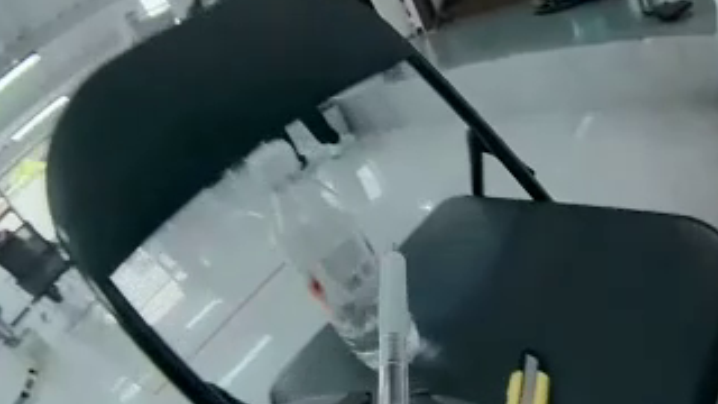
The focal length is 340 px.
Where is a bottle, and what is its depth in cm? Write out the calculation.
Location: (315, 230)
Edge pixels: (299, 269), (359, 229)
Apparent span = √((359 - 299)² + (269 - 229)²) = 72 px
True span ≈ 5.2 cm
Distance = focal length × true span / apparent span = 340 × 5.2 / 72 = 24.6 cm
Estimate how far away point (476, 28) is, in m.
2.530
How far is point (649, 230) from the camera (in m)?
0.304
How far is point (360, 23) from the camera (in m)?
0.392
